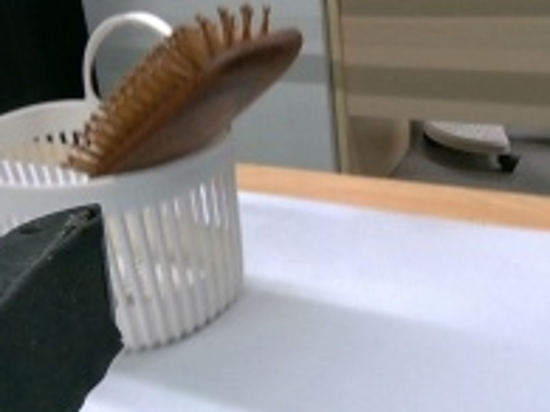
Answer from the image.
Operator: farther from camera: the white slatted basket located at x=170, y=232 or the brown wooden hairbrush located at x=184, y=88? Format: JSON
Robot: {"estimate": "white slatted basket"}
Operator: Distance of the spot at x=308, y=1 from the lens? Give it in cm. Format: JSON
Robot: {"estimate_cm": 146.9}
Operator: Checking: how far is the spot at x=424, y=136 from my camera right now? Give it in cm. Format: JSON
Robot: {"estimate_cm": 211.4}
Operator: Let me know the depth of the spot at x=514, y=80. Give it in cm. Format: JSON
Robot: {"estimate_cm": 133.8}
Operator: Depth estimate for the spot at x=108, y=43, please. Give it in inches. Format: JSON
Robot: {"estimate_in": 70.7}
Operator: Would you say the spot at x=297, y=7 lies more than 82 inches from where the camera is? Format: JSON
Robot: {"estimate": false}
